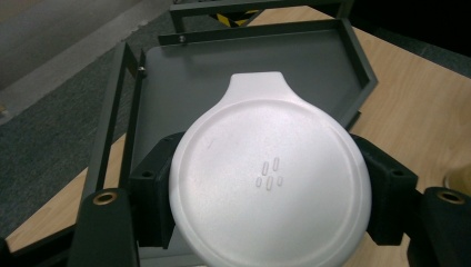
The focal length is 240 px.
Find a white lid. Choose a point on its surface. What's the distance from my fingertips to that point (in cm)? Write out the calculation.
Where the fingertips would meet: pixel (256, 150), depth ≈ 11.4 cm
White lid: pixel (270, 191), depth ≈ 7.5 cm
Ahead = object depth − fingertip depth = 7.5 − 11.4 = -3.9 cm
Right of the fingertips ≈ 0.1 cm
Down from the fingertips ≈ 1.1 cm
Total distance = √(ahead² + right² + down²) = √((-3.9)² + 0.1² + 1.1²) = 4.1 cm
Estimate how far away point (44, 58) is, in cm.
160.3
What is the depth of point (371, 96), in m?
0.545
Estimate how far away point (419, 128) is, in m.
0.503
